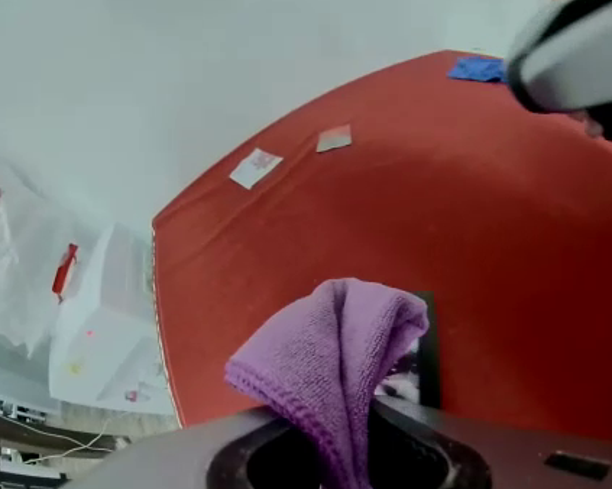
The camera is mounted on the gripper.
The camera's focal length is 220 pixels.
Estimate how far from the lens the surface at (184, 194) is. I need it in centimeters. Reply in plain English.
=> It's 53.3 cm away.
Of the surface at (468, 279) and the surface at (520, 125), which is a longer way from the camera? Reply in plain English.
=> That would be the surface at (520, 125).
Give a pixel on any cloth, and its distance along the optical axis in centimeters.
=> (337, 353), 8.9 cm
